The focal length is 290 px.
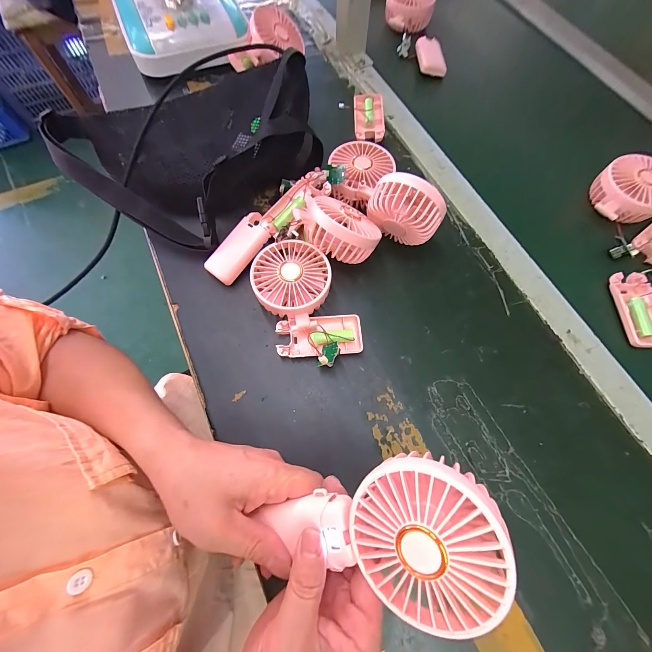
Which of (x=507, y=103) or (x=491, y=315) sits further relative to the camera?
(x=507, y=103)

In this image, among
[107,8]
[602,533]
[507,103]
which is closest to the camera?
[602,533]

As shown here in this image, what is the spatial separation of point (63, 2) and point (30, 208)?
80.5 cm

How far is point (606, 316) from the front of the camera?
37.2 centimetres

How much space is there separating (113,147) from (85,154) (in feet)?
0.107

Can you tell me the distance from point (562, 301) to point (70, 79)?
6.008 feet

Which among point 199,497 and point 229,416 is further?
point 229,416

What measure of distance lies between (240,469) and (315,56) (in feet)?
2.078

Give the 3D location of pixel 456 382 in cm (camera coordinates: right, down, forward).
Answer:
(14.5, 6.3, 32.1)

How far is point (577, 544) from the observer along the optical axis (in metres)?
0.270

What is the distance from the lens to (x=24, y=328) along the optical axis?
0.246m

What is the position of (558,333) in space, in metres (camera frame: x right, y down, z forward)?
(0.271, 0.009, 0.336)

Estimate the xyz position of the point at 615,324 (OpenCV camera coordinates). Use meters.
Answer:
(0.367, -0.002, 0.365)

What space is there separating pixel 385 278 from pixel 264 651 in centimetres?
33.6

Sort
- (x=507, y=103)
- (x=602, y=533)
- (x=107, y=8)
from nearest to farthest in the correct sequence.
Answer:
1. (x=602, y=533)
2. (x=507, y=103)
3. (x=107, y=8)

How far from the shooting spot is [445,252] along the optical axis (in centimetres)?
37.6

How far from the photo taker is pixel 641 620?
0.819 ft

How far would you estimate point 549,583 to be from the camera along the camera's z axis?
0.260m

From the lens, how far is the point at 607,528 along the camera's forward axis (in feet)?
0.897

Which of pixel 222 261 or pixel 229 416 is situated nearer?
pixel 229 416

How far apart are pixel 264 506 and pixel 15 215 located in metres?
1.813

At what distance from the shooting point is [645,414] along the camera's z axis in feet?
0.991

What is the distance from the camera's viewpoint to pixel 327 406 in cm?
31.1
